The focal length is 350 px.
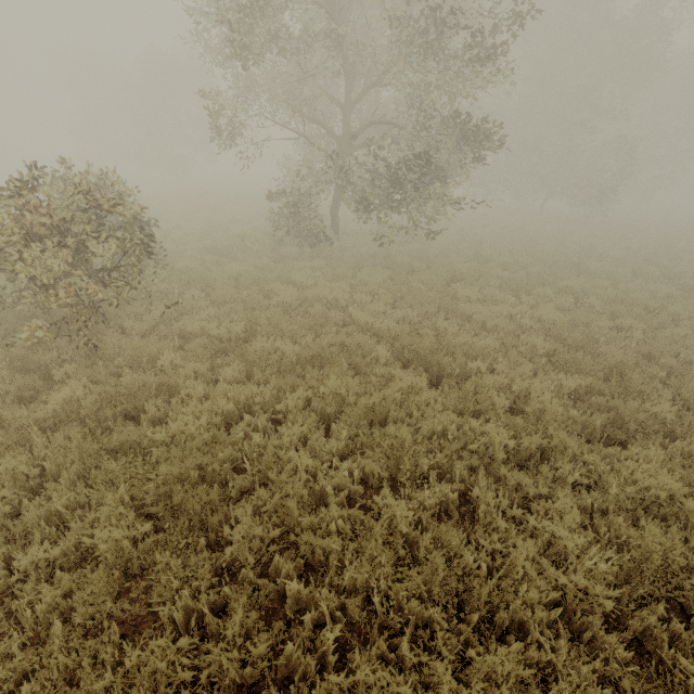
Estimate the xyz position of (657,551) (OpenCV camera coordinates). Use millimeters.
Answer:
(3183, 2094, 3555)

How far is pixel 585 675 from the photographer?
2645mm

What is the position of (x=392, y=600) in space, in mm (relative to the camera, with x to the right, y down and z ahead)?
(407, 2289, 3137)

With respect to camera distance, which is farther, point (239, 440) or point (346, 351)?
point (346, 351)

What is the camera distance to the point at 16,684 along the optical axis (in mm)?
2529

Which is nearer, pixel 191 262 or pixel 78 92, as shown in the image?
pixel 191 262

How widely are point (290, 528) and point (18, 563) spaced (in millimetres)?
2407

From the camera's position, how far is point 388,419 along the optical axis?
5.28m

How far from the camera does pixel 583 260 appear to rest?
50.6ft

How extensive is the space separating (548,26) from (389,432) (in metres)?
31.5

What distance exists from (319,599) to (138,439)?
116 inches

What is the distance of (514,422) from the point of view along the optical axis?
4.90m

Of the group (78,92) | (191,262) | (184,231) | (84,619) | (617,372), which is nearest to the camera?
(84,619)

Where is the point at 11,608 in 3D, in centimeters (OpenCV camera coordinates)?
(-296, 231, 306)

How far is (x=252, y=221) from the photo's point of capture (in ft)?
60.5

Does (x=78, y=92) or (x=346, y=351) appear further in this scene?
(x=78, y=92)

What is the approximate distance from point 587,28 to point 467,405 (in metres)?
31.4

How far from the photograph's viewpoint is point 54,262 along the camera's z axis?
223 inches

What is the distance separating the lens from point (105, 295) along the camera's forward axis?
812 cm

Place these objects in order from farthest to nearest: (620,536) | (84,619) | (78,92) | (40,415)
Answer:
(78,92) > (40,415) > (620,536) > (84,619)
